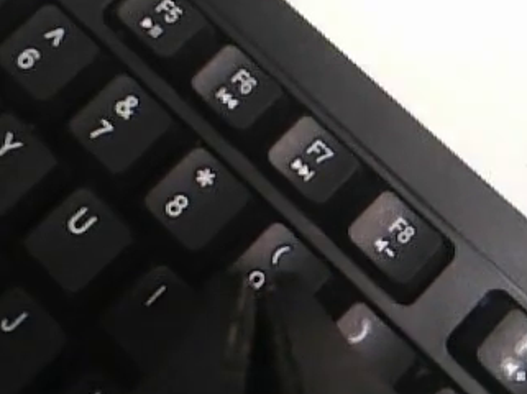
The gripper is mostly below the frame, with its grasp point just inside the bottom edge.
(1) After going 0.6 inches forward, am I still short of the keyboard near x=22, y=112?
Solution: yes
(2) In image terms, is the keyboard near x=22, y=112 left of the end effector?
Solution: yes
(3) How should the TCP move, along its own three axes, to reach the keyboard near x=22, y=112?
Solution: 1.6 inches left, 1.1 inches up, 1.5 inches forward
